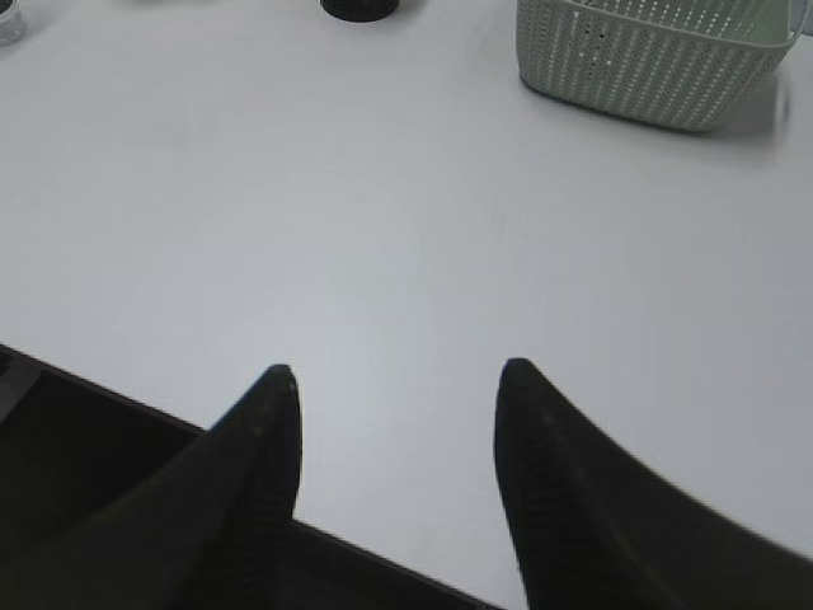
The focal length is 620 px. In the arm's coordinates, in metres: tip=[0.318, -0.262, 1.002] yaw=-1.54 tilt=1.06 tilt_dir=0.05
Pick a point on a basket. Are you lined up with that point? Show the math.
Basket: at (661, 57)
Spot straight below the gripper: (408, 604)
Gap right in the picture ≈ 0.179 m
Gap up in the picture ≈ 0.327 m
Picture right, in the arm's axes = (cos(yaw), sin(yaw)) = (cos(-1.54), sin(-1.54)) = (0.031, -1.000)
Picture up, in the arm's axes = (-sin(yaw), cos(yaw)) = (1.000, 0.031)
Move = gap right · picture right + gap up · picture up = 0.179 · (0.031, -1.000) + 0.327 · (1.000, 0.031) = (0.333, -0.169) m
Goal = tip + move = (0.318, -0.262) + (0.333, -0.169) = (0.651, -0.431) m
Length of the move = √(0.333² + (-0.169)²) = 0.373 m
Lined up (within 0.02 m)? 0.373 ≥ 0.02, so no
